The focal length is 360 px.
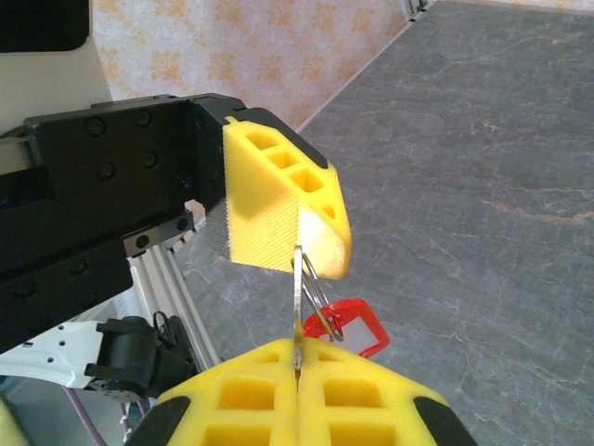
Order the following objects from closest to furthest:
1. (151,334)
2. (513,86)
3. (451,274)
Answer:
(451,274), (151,334), (513,86)

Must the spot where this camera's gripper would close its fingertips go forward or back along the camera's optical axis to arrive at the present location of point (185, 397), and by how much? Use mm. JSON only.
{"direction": "back", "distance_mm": 29}

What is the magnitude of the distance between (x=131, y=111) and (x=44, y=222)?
0.147ft

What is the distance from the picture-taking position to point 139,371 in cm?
41.9

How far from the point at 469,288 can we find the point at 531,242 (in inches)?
3.25

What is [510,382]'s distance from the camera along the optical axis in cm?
33.3

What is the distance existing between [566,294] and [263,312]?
35.5cm

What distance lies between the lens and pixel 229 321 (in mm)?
531

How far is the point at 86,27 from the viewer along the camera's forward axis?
0.106m

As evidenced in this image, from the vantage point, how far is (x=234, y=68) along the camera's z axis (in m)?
0.647

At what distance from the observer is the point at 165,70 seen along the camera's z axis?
1.938 ft

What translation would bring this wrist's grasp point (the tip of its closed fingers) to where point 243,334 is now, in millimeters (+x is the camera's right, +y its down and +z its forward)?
(-80, 124, 414)

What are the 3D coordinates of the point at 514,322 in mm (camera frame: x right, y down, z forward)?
(212, 102, 356)

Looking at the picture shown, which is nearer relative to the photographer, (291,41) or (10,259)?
(10,259)

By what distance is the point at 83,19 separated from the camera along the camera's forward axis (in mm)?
103

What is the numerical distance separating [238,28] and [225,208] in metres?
0.576

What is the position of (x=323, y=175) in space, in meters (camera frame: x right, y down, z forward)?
(0.008, -0.015, 0.126)

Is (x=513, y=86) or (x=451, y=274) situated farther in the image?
(x=513, y=86)

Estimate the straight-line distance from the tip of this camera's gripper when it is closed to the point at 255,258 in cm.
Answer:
5.6

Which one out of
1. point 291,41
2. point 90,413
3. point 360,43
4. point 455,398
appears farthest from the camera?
point 360,43

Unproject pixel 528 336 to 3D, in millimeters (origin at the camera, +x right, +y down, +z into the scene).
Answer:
(218, 112, 344)

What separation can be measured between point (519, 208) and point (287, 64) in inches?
19.17

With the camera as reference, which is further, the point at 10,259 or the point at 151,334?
the point at 151,334

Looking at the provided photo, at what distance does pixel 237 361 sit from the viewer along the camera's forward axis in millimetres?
77

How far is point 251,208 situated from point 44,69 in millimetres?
76

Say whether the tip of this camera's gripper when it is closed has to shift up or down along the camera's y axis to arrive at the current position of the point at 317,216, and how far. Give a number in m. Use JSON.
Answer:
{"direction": "up", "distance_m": 0.036}

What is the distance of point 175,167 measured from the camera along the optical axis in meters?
0.142
